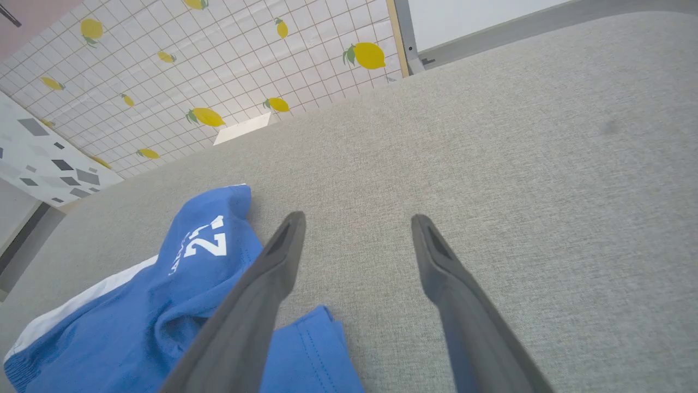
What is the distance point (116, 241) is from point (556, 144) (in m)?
0.504

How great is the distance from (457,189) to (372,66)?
2.358 ft

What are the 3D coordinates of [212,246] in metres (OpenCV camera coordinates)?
(-0.108, 0.041, 0.211)

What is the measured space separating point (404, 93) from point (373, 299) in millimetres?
256

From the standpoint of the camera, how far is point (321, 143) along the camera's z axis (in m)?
0.322

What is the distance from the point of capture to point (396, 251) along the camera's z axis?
0.202 metres

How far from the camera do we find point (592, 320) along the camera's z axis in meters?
0.143

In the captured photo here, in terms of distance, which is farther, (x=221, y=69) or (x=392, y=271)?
(x=221, y=69)

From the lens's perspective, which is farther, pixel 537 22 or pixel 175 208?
pixel 537 22

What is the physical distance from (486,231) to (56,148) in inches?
60.17

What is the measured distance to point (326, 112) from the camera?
0.377 metres

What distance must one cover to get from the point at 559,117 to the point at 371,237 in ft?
0.638

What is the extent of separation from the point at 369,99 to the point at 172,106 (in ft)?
2.797

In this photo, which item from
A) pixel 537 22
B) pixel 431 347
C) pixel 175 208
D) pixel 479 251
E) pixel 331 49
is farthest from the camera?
pixel 537 22

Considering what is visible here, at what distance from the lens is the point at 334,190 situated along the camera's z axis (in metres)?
0.261

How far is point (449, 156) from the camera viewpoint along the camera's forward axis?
9.48 inches

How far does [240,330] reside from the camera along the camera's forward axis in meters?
0.062

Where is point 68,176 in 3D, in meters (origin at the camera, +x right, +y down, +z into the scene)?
(-1.258, -0.081, 1.147)

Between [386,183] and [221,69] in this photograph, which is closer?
[386,183]

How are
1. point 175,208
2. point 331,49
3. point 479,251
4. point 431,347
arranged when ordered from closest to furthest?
point 431,347 → point 479,251 → point 175,208 → point 331,49

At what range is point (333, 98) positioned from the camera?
0.890 m

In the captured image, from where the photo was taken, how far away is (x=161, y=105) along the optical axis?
89.9 centimetres

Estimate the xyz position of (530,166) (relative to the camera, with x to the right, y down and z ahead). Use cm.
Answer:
(14.2, -2.2, 20.9)
